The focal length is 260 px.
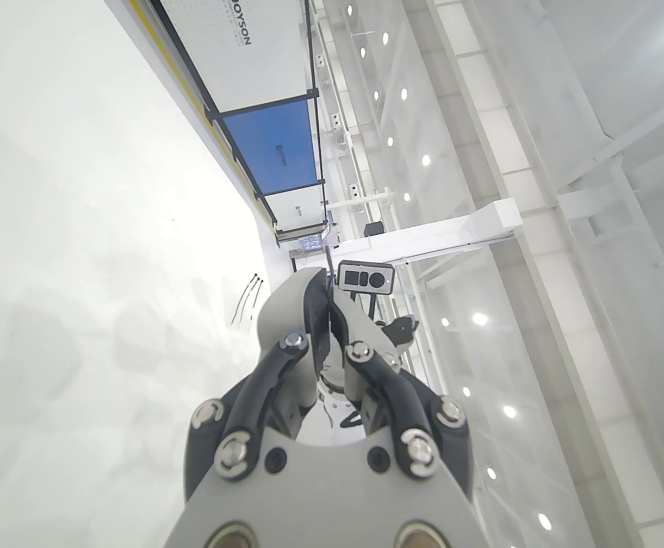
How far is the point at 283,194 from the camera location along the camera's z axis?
10.257 feet

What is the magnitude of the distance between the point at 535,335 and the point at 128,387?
391.6 cm

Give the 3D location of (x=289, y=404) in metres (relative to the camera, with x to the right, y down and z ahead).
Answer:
(-0.015, 0.047, 0.087)

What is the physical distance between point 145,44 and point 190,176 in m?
1.633

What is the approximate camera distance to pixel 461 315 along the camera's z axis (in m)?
4.234

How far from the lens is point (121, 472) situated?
15.8cm

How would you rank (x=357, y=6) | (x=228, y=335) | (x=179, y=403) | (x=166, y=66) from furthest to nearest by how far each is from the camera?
(x=357, y=6), (x=166, y=66), (x=228, y=335), (x=179, y=403)

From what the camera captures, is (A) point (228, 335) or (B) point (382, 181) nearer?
(A) point (228, 335)

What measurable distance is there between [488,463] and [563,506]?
1320mm

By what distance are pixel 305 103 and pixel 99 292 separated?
234.4cm

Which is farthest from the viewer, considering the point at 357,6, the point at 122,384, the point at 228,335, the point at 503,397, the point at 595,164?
the point at 357,6

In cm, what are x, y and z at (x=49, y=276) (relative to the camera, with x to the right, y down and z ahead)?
(-17.5, 0.1, 14.4)

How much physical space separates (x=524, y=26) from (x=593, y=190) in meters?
1.965

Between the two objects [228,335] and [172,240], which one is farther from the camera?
[228,335]

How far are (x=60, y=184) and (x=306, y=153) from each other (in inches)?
105.07

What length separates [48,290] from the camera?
142 mm

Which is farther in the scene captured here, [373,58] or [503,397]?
[373,58]

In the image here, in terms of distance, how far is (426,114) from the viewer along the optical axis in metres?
3.969

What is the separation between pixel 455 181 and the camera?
3.711 m

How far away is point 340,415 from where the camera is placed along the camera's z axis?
1.013 feet

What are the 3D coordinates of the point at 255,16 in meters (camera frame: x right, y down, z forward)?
(-0.456, -1.533, 1.487)

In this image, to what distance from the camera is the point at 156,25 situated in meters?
1.442

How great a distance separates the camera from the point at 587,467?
2.536 metres
